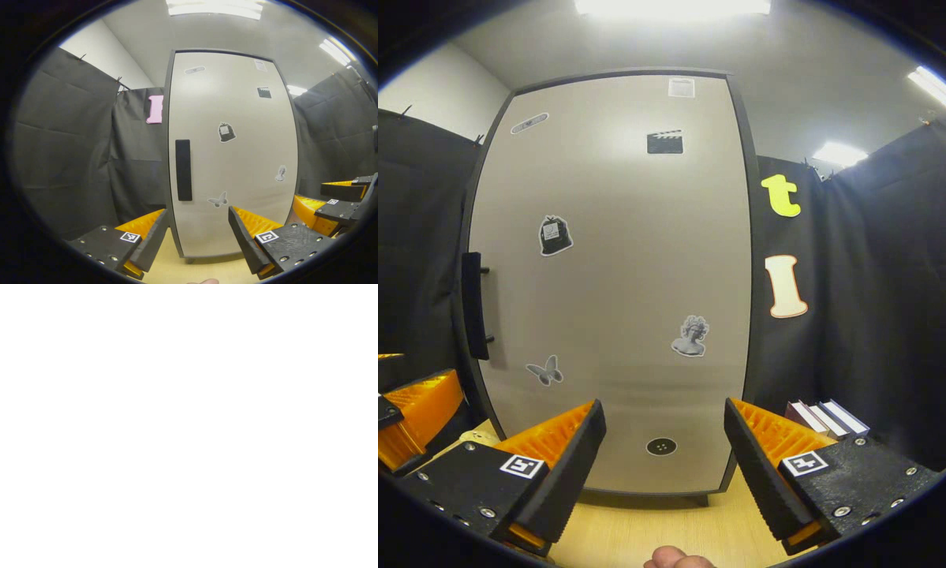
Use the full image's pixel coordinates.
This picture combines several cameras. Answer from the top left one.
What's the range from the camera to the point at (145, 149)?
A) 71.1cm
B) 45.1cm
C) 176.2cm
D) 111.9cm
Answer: D
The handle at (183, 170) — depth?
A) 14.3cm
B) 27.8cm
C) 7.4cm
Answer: B
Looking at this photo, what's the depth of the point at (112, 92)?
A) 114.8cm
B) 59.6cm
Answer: A
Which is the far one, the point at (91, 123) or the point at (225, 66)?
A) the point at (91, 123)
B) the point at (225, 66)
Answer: A
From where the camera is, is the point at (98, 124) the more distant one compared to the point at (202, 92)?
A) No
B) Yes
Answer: B
